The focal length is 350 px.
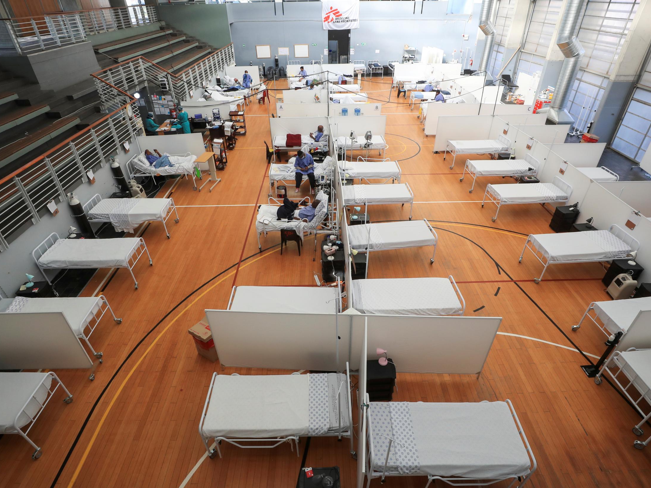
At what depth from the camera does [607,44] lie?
40.6 ft

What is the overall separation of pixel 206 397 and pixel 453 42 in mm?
26115

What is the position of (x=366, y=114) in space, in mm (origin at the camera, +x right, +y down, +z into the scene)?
(1569, -4886, 13156)

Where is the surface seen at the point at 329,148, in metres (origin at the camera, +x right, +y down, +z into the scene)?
(0.14, -2.91, 10.64)

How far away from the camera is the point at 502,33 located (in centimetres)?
1993

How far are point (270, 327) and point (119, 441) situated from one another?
233cm

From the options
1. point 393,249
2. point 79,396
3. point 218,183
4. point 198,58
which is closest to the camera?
point 79,396

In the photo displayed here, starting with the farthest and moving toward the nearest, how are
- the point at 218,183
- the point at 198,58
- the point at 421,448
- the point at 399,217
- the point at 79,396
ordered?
1. the point at 198,58
2. the point at 218,183
3. the point at 399,217
4. the point at 79,396
5. the point at 421,448

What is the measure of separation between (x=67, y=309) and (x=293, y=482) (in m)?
4.25

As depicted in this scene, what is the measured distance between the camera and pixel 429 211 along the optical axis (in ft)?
29.7

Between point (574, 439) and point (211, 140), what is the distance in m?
13.2

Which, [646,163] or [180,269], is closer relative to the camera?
[180,269]

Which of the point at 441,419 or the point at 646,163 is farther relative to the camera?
the point at 646,163

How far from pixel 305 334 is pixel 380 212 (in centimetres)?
509

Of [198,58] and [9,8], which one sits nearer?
[9,8]

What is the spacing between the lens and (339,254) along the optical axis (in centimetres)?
675

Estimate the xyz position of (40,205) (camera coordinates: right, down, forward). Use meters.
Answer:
(-5.41, -0.74, 6.73)

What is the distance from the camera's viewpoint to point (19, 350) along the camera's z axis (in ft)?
16.4

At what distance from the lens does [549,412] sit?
466cm

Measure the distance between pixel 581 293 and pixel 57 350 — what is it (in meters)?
8.75

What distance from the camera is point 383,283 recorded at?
567 cm

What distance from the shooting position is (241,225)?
8594 millimetres

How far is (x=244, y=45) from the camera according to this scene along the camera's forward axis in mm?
22389
